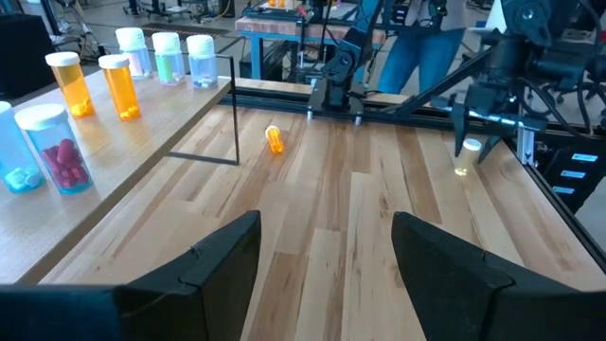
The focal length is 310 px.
The alignment correction needed for the small bottle located at (62, 61) in the gripper's own frame is 25.0 cm left and 5.7 cm up.
The alignment correction needed for the yellow medicine bottle located at (115, 62) in the gripper's own frame is 19.8 cm left and 5.5 cm up.
Looking down the gripper's axis, the fingertips are behind the small bottle located at (62, 61) by 22.0 cm.
